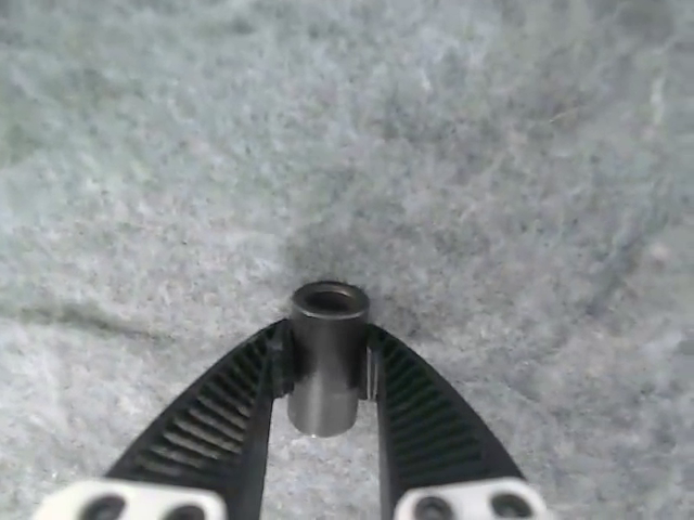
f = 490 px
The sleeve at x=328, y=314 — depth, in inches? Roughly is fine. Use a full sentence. From where the picture was taken, the sleeve at x=328, y=314 is about 4 in away.
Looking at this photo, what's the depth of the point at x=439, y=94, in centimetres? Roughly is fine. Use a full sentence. The distance from the camera to the point at x=439, y=94 is 10 cm.
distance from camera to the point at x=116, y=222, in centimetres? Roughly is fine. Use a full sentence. The camera is separated from the point at x=116, y=222 by 11 cm.
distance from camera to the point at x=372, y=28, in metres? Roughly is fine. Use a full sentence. Measured from the camera, the point at x=372, y=28 is 0.10 m away.
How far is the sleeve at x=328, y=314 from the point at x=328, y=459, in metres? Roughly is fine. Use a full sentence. Between the sleeve at x=328, y=314 and the point at x=328, y=459, the distance is 0.06 m.
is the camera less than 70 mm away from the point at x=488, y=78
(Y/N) N
